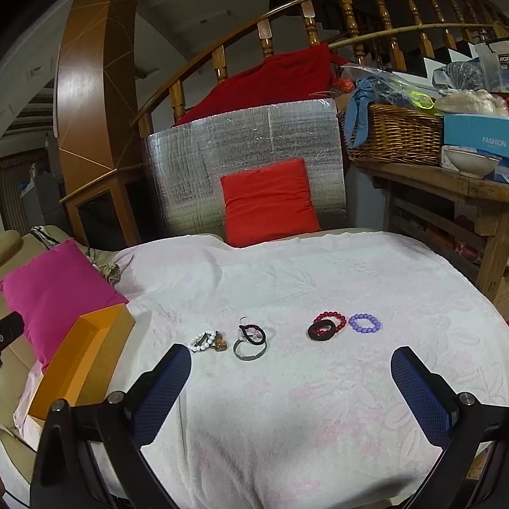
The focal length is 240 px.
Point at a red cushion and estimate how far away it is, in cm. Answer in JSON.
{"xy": [268, 202], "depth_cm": 102.2}
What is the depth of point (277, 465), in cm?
23.8
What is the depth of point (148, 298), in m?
0.661
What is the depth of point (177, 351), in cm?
9.6
